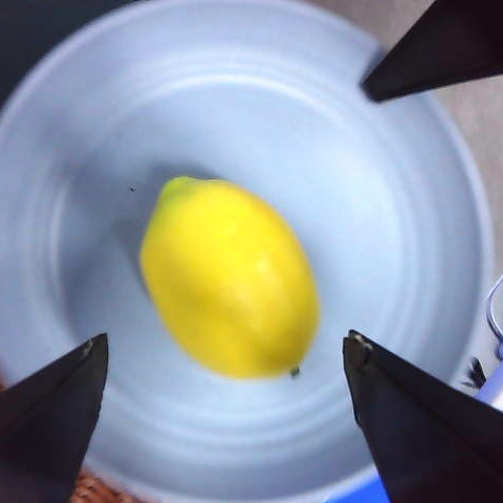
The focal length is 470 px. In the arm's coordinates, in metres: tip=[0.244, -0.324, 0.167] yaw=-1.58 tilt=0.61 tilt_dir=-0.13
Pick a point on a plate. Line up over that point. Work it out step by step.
Plate: at (237, 91)
Where the gripper would land: (215, 355)
Gap right in the image ≈ 0.011 m
Gap up in the image ≈ 0.124 m
Image right, in the arm's axes = (cos(yaw), sin(yaw)) = (cos(-1.58), sin(-1.58)) = (-0.009, -1.000)
Image up, in the arm's axes = (-sin(yaw), cos(yaw)) = (1.000, -0.009)
Move = gap right × image right + gap up × image up = 0.011 × (-0.009, -1.000) + 0.124 × (1.000, -0.009) = (0.124, -0.012) m
Goal = tip + move = (0.244, -0.324) + (0.124, -0.012) = (0.368, -0.336) m
Distance to move = √(0.124² + (-0.012)²) = 0.125 m
Lined up before moving (within 0.02 m)? 0.125 ≥ 0.02, so no
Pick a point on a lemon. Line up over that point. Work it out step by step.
Lemon: at (225, 267)
Where the gripper would land: (215, 355)
Gap right in the image ≈ 0.004 m
Gap up in the image ≈ 0.035 m
Image right, in the arm's axes = (cos(yaw), sin(yaw)) = (cos(-1.58), sin(-1.58)) = (-0.009, -1.000)
Image up, in the arm's axes = (-sin(yaw), cos(yaw)) = (1.000, -0.009)
Move = gap right × image right + gap up × image up = 0.004 × (-0.009, -1.000) + 0.035 × (1.000, -0.009) = (0.035, -0.004) m
Goal = tip + move = (0.244, -0.324) + (0.035, -0.004) = (0.279, -0.328) m
Distance to move = √(0.035² + (-0.004)²) = 0.035 m
Lined up before moving (within 0.02 m)? 0.035 ≥ 0.02, so no
